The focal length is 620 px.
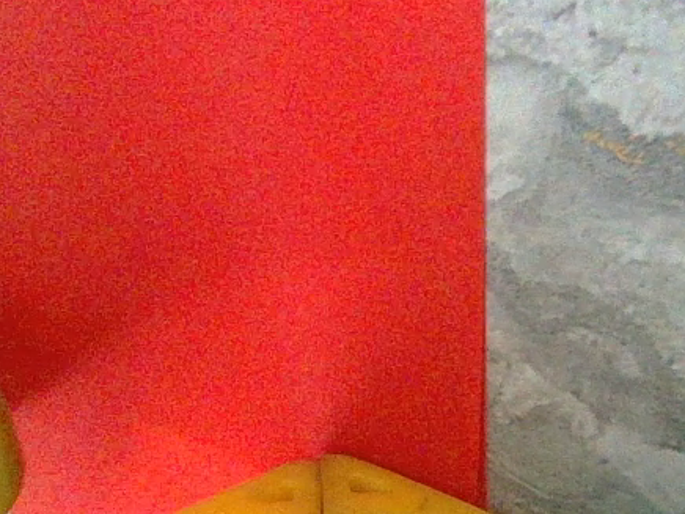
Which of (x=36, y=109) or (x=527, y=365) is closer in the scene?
(x=527, y=365)

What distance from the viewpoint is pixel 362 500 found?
0.076 meters

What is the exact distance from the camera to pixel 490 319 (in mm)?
72

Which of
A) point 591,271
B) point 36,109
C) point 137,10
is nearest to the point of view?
point 591,271

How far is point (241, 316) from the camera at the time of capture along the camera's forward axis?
0.308ft

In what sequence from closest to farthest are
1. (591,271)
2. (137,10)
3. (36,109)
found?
(591,271), (137,10), (36,109)

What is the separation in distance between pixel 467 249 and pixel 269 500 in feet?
0.130

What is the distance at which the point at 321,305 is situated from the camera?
8.4 cm

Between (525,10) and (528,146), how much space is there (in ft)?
0.044

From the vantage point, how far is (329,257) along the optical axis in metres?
0.081

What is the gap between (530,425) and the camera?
72 millimetres

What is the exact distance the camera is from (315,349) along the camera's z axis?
86mm

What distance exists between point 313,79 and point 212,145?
21mm

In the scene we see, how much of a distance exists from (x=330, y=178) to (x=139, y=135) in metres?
0.038

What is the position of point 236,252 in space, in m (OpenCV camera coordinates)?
(-0.016, -0.001, 0.091)

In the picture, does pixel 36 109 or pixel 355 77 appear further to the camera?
pixel 36 109

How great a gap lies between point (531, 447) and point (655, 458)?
0.013 metres

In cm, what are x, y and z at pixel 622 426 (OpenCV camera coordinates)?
(2.9, 1.8, 6.5)

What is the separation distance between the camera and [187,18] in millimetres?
84

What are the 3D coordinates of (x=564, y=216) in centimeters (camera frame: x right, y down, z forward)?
(2.3, -0.4, 6.4)

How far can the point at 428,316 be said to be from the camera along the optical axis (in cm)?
7.5

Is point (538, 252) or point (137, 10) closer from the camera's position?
point (538, 252)
